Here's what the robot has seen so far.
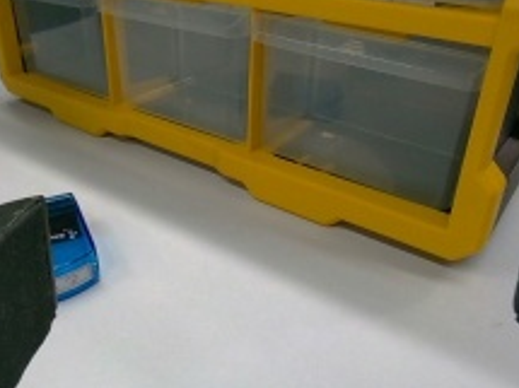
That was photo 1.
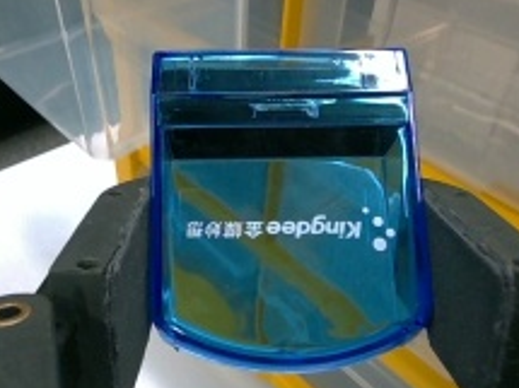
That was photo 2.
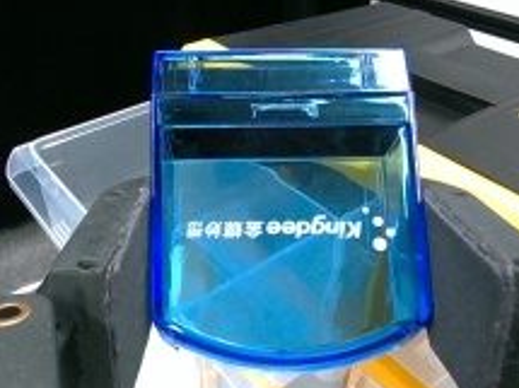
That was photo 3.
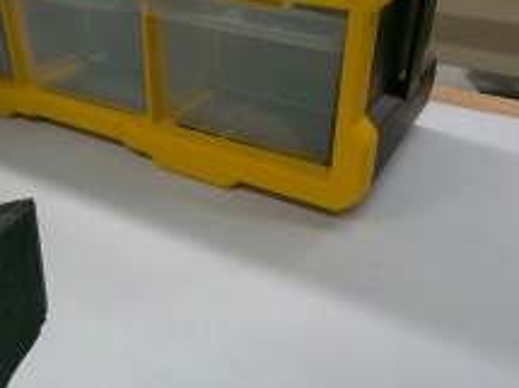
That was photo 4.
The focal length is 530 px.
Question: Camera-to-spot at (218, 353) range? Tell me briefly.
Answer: I'd say 20.3 centimeters.

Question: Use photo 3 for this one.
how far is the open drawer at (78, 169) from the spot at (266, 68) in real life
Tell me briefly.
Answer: Somewhere around 16.0 centimeters.

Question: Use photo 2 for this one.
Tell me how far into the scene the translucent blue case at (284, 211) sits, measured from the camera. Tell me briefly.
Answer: It's about 9.5 centimeters away.

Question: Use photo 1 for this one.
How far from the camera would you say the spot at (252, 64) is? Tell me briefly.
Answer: 28.4 centimeters, roughly.

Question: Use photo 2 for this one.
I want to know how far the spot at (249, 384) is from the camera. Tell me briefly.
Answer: Somewhere near 35.4 centimeters.

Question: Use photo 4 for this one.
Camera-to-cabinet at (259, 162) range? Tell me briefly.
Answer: Close to 28.4 centimeters.

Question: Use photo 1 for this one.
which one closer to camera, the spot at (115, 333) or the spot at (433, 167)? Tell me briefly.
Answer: The nearer one is the spot at (115, 333).

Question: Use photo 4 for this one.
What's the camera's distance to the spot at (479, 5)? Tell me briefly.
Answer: Maybe 127.2 centimeters.

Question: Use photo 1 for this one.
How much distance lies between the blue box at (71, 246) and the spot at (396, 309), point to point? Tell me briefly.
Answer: Best guess: 15.0 centimeters.

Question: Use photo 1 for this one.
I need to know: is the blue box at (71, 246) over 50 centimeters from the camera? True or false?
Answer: false

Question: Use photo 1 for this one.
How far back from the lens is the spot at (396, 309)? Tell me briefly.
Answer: 23.5 centimeters from the camera.

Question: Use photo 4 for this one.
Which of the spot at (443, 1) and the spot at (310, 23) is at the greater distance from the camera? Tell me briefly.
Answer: The spot at (443, 1) sits farther back.

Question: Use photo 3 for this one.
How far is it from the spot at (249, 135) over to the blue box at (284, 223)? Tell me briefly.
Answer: About 1.7 centimeters.

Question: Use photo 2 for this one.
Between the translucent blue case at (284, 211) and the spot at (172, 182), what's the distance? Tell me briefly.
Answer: Straight line: 2.1 centimeters.

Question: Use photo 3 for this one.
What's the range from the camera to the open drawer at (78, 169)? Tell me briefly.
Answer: Maybe 23.8 centimeters.

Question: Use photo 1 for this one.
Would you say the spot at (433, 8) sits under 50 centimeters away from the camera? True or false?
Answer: true

